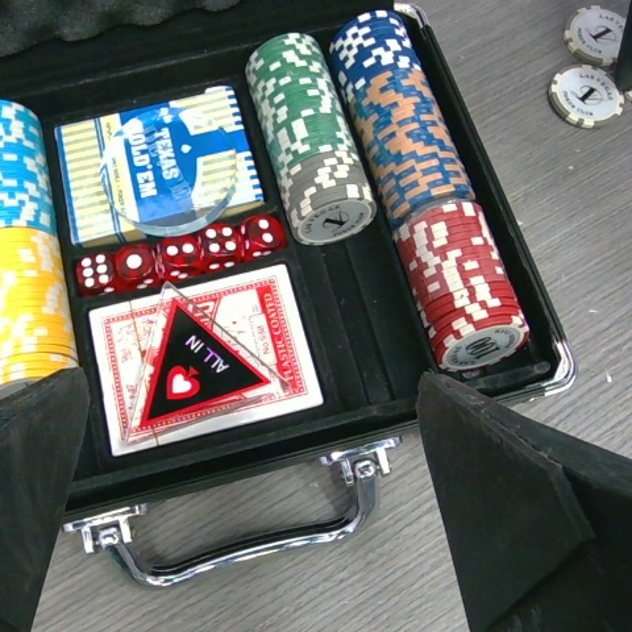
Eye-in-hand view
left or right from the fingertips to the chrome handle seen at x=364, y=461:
right
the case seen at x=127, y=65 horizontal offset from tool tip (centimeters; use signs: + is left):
+6.1
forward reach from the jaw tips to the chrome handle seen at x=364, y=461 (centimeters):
1.9
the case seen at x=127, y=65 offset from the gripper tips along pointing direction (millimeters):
188
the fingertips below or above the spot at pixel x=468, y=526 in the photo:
above
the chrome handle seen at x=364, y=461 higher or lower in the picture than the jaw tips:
lower
